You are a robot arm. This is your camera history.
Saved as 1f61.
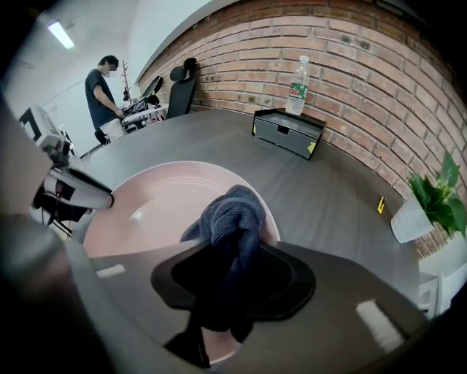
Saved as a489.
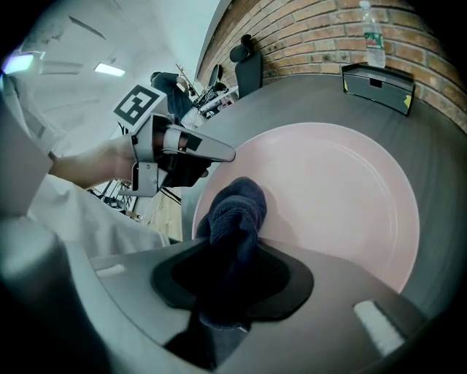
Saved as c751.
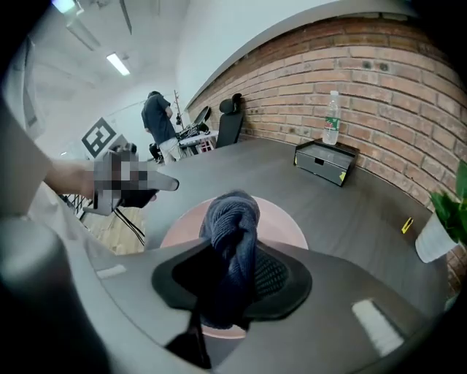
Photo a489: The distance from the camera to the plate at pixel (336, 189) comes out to 9.8 cm.
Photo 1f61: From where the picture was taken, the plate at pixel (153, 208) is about 14.7 cm away.
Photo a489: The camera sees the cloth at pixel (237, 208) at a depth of 9.5 cm.
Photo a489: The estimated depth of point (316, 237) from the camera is 8.5 cm.
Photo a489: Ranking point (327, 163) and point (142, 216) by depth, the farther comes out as point (142, 216).
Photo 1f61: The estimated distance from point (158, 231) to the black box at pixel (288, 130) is 35.4 cm.
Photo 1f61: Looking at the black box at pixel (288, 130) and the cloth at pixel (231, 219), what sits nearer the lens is the cloth.
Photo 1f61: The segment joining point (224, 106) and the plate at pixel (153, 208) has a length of 74.6 cm.
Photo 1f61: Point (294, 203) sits 17.3 cm from the camera.
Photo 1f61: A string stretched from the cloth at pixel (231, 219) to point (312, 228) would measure 13.8 cm.
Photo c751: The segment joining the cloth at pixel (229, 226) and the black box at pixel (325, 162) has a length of 37.7 cm.
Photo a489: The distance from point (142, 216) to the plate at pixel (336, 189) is 277.3 cm.
